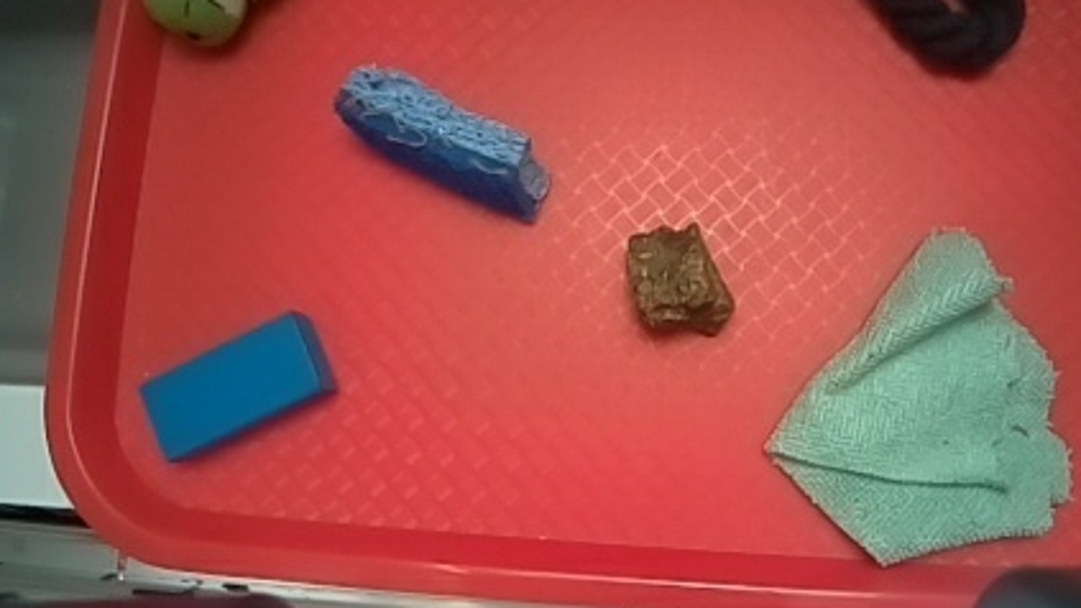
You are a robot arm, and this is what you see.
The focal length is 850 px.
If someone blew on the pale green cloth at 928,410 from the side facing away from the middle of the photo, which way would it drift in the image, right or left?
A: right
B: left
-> B
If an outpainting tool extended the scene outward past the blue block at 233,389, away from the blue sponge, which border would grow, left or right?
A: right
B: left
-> B
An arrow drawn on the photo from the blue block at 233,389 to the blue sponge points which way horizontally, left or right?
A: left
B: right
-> B
